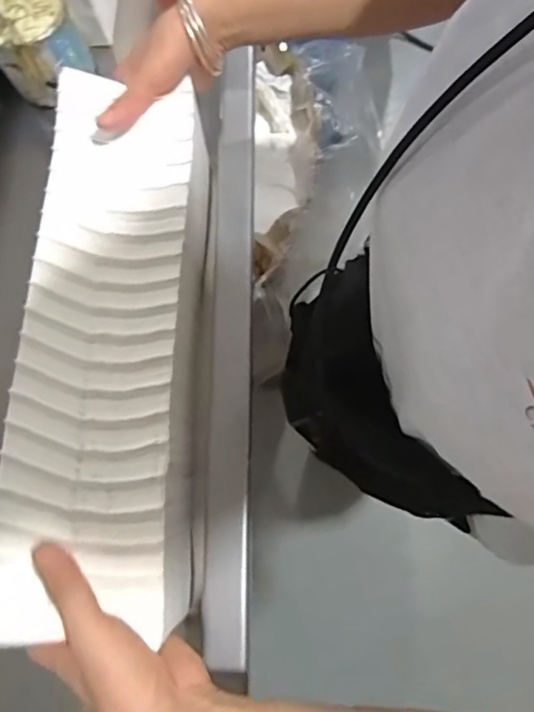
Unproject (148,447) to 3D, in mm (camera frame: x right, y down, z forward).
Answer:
(-79, 52, 380)

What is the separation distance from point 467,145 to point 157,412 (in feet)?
0.83

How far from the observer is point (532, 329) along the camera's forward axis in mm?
211

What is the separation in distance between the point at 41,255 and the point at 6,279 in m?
0.25

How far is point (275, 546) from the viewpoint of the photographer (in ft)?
4.35

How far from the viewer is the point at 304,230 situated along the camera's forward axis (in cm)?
74.5

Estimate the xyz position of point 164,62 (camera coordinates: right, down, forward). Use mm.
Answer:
(-81, -234, 396)

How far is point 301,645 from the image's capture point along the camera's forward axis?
1.36 metres

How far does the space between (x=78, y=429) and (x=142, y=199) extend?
0.555 feet

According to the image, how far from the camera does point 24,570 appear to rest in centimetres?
37.4

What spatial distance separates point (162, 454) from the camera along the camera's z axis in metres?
0.38

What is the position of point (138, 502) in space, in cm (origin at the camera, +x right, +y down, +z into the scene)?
(-8.3, 8.5, 37.4)

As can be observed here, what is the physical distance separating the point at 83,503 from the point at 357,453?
0.769ft

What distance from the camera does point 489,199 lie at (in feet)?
0.72

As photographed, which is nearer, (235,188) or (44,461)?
(44,461)

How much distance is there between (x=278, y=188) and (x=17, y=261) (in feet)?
1.29

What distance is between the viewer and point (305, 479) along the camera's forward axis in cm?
136.5

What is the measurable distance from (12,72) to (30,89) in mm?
27

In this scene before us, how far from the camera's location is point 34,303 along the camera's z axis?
15.60 inches
